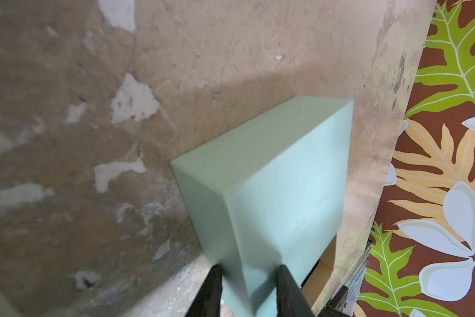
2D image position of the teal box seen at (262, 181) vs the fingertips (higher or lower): higher
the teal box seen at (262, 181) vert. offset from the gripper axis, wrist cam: 2.1 inches up
